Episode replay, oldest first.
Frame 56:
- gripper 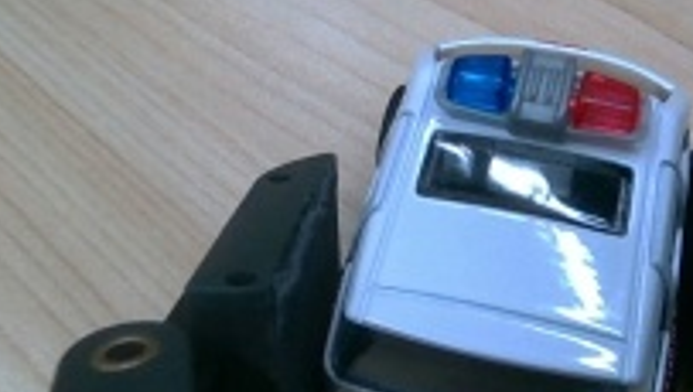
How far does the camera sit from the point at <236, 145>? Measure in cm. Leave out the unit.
12.6
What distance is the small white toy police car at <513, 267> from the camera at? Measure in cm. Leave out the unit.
7.2
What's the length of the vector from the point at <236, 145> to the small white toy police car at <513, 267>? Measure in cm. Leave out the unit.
6.6
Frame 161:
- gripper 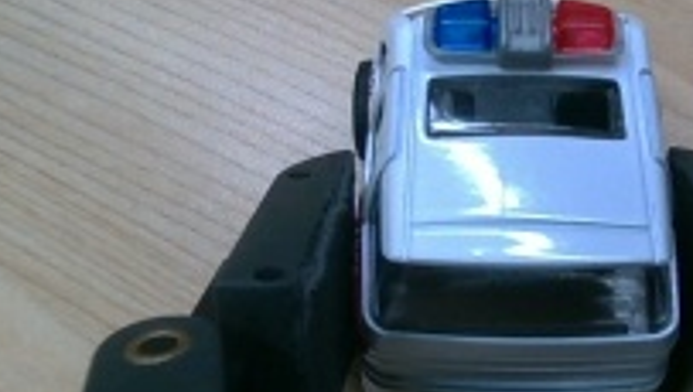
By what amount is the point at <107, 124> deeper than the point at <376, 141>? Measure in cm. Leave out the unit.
4.4
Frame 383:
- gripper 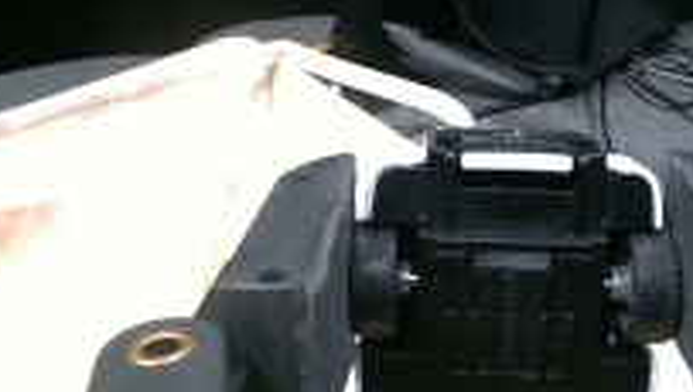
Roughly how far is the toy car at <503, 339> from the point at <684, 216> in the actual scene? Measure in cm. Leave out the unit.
2.8
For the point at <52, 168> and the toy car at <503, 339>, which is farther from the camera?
point at <52, 168>
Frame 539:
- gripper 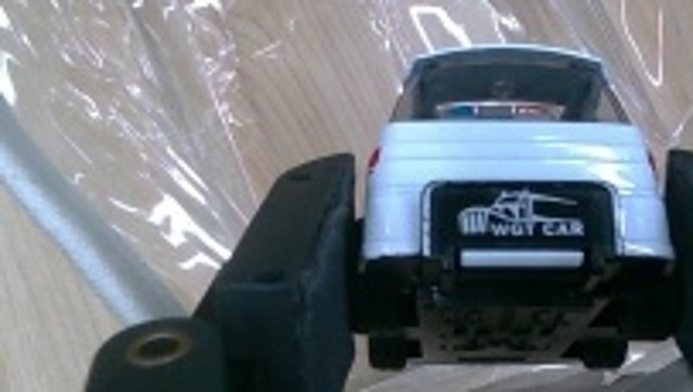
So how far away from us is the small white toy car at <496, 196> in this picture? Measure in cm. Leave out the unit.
9.1
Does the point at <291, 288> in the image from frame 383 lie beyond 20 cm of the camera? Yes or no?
no
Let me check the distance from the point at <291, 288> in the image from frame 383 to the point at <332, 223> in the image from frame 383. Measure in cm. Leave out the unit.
1.6
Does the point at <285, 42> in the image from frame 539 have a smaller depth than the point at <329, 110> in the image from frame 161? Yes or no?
no
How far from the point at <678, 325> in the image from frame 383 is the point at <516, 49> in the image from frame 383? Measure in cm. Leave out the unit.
166.5
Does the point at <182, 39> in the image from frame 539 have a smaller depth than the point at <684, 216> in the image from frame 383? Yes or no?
no
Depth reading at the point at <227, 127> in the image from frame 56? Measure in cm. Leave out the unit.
12.8
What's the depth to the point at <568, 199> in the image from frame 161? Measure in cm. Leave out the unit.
7.7
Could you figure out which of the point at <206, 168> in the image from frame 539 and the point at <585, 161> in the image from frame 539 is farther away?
point at <206, 168> in the image from frame 539
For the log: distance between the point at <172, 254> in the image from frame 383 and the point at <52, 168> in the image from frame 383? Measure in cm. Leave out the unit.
10.4
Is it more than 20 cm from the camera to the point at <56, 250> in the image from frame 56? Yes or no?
no
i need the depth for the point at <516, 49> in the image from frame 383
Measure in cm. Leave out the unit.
167.6
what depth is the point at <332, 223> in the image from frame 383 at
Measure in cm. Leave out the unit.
8.8
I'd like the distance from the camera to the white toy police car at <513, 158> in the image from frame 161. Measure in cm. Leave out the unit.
8.0
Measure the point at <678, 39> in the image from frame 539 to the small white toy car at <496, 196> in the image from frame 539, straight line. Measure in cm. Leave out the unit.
27.8
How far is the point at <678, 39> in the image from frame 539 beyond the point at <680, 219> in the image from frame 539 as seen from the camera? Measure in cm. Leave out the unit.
23.4
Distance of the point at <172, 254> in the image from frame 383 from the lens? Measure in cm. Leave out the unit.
38.7
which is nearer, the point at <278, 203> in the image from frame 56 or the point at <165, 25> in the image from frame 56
point at <278, 203> in the image from frame 56
